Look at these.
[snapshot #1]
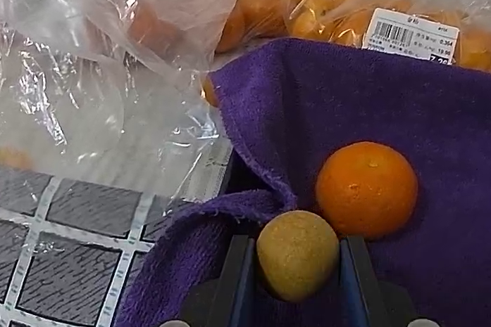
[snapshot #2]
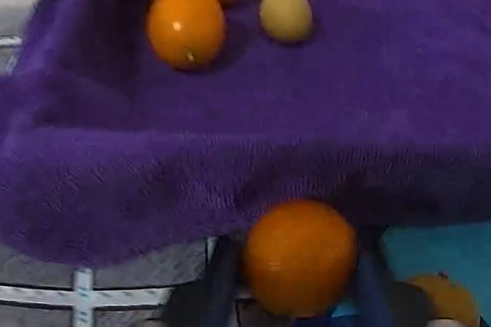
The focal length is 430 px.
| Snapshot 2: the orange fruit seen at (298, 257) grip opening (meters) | 0.030 |
